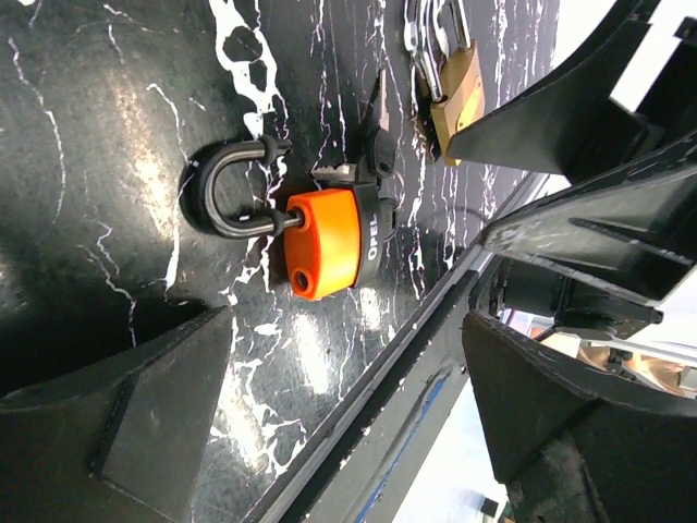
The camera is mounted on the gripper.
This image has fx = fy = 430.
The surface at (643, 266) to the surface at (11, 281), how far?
I'd say 22.6 centimeters.
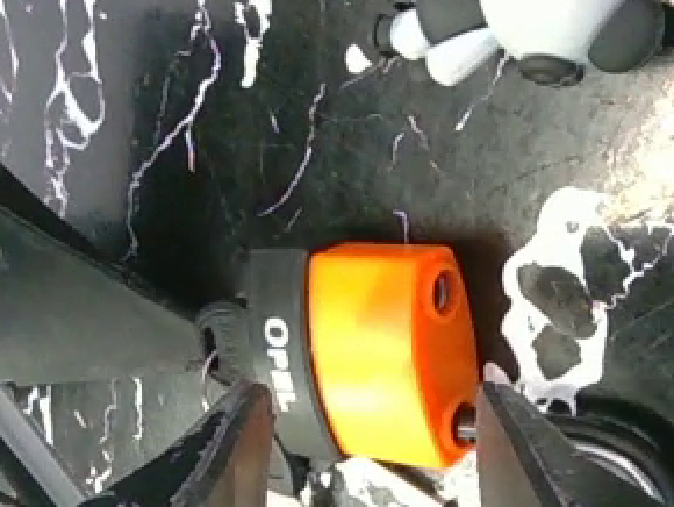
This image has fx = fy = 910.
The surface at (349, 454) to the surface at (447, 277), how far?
I'd say 4.3 centimeters.
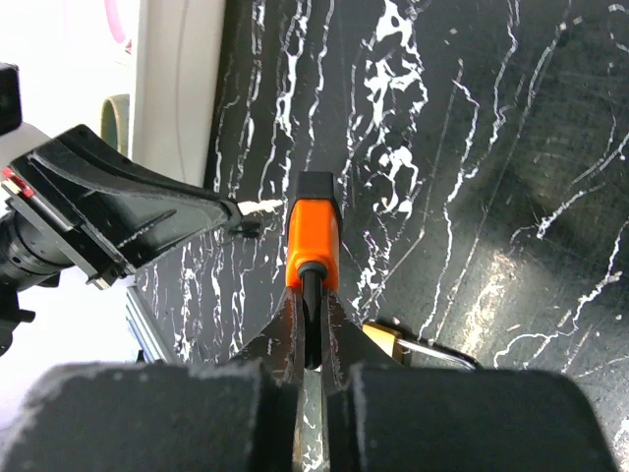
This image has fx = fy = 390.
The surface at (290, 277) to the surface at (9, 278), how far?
I'd say 26.8 centimeters.
